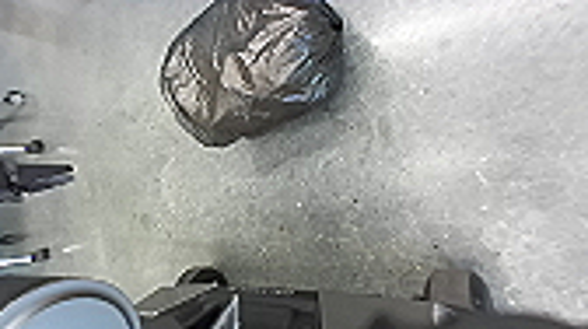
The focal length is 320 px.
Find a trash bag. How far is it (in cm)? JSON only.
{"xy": [253, 68], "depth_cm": 49.9}
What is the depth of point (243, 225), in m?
0.789
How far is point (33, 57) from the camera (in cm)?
151.5
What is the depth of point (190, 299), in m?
0.585
